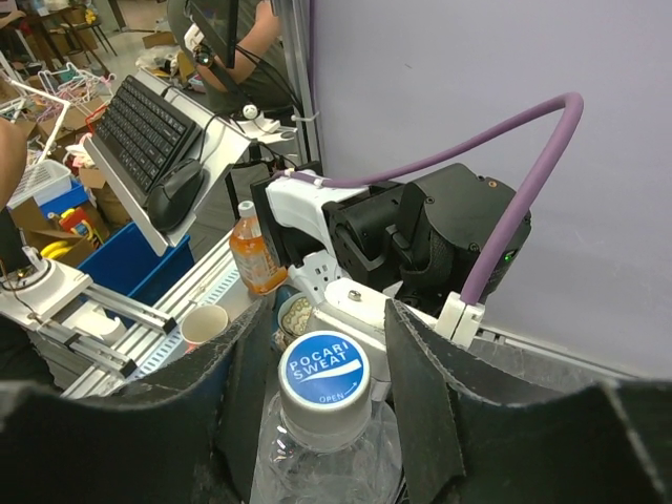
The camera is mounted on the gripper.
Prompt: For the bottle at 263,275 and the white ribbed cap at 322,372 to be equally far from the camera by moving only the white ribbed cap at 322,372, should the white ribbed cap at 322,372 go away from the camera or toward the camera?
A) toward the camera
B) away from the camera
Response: B) away from the camera

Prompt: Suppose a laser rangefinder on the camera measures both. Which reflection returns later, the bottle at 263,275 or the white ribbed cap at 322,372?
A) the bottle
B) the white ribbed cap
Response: A) the bottle

